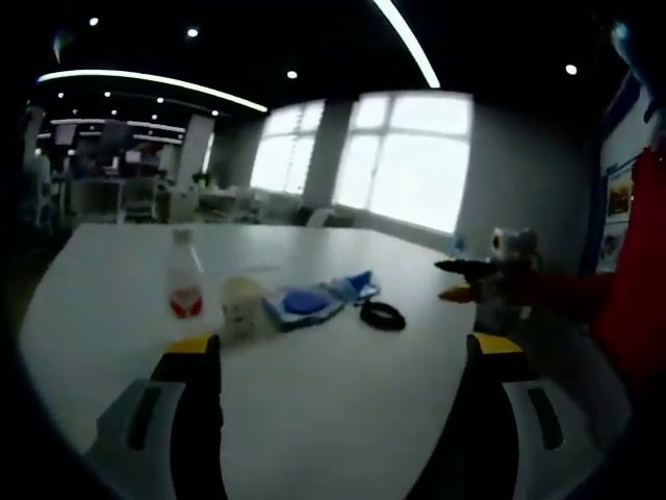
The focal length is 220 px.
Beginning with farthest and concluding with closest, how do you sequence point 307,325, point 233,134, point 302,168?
point 233,134 → point 302,168 → point 307,325

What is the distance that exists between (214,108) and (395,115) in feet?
14.225

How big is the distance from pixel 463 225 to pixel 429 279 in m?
1.587

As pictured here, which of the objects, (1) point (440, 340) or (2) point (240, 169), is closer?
(1) point (440, 340)

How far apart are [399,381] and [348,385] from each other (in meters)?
0.083

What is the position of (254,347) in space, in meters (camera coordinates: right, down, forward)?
(-0.136, 0.158, 0.296)

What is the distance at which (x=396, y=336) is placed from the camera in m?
0.420

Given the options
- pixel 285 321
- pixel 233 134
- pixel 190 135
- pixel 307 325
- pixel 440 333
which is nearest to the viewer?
pixel 285 321

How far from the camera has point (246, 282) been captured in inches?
13.50

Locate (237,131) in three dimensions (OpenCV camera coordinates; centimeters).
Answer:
(-279.4, -301.0, 486.9)

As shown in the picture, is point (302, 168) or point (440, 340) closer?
point (440, 340)

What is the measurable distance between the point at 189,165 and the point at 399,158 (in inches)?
194.35

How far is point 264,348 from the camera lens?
30.1 cm

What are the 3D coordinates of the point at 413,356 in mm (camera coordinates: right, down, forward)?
(131, 207, 356)

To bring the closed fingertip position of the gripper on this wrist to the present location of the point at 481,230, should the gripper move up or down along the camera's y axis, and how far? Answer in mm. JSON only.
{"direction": "up", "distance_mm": 199}

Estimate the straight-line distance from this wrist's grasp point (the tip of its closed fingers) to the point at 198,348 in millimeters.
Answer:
79

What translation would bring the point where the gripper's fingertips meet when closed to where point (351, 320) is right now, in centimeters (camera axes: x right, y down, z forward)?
(2.1, 11.2, 33.1)

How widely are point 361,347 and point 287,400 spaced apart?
0.181 m

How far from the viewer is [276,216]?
2656mm

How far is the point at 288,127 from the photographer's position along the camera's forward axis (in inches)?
148.73

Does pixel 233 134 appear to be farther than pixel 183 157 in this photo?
Yes

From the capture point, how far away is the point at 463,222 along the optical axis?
2.140 m

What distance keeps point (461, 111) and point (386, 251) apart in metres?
2.133

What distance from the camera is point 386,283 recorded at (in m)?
0.745

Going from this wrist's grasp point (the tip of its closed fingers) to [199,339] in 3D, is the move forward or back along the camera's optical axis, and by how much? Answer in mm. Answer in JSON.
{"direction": "back", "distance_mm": 41}

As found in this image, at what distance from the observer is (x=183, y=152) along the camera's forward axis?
13.288 ft

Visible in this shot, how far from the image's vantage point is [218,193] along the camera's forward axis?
294.3cm
